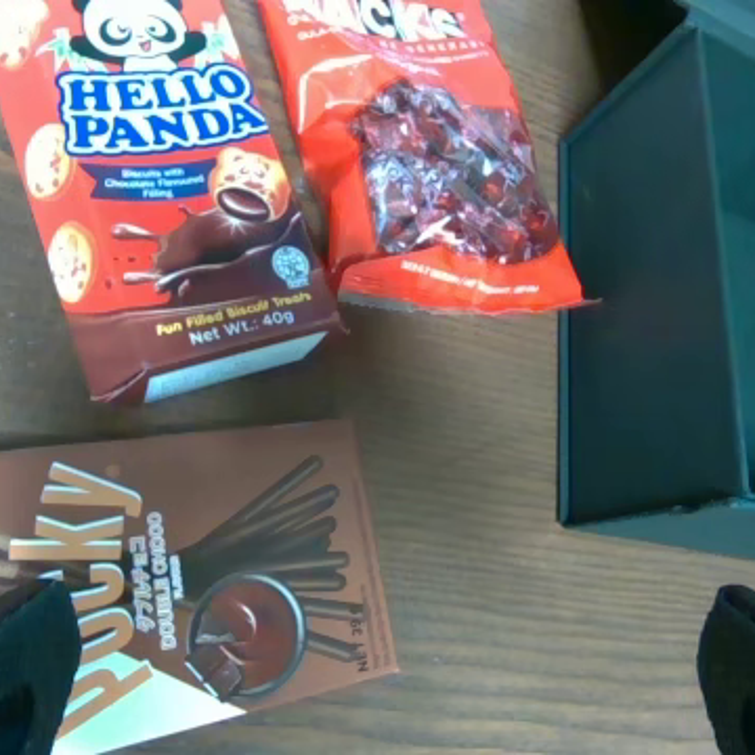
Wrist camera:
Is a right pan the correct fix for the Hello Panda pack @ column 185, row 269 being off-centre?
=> no
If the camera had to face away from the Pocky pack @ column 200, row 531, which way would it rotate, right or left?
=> right
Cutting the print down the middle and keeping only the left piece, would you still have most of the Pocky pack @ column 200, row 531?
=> yes
